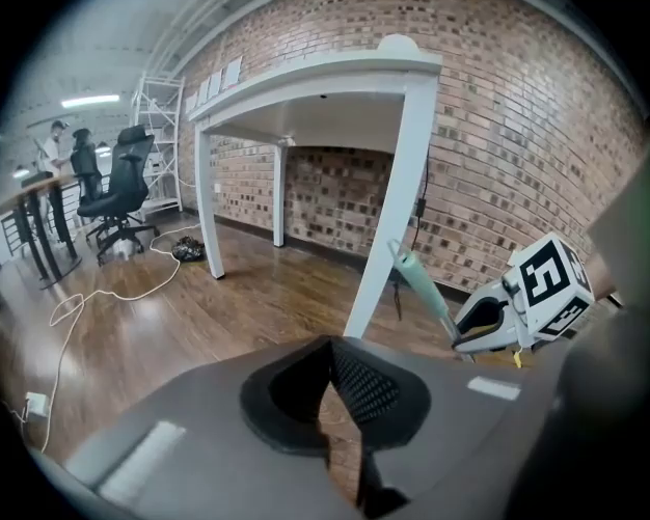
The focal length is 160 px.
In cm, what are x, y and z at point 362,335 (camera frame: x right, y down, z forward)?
(14.8, 29.7, 56.7)

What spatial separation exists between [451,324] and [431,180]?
2.506 ft

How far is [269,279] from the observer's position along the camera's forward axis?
799mm

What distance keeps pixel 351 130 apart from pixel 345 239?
594 mm

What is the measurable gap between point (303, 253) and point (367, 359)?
104.8cm

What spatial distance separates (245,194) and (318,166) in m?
0.705

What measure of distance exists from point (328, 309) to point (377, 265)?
1.412ft

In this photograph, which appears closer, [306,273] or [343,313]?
[343,313]

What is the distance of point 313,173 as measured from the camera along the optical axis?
878 mm

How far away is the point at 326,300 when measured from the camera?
28.44 inches

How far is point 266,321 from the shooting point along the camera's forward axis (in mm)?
576

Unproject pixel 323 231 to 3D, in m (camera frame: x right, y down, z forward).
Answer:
(-0.010, -0.183, 1.007)

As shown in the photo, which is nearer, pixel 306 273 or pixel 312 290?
pixel 312 290

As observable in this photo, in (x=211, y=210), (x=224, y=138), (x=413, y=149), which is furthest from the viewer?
(x=224, y=138)

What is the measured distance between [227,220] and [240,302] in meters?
1.110

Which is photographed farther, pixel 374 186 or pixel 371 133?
pixel 374 186

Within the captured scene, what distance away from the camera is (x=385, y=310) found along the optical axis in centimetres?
70.0

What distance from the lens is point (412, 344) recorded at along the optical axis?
54.0 centimetres

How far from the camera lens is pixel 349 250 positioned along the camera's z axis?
0.982 meters

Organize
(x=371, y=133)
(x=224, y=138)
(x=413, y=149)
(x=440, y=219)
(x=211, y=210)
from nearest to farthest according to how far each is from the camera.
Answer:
1. (x=413, y=149)
2. (x=371, y=133)
3. (x=211, y=210)
4. (x=440, y=219)
5. (x=224, y=138)

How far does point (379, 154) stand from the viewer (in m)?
0.688

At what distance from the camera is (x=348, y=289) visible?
2.682 ft

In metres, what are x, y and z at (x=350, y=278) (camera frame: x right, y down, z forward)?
(0.149, 0.110, 0.904)
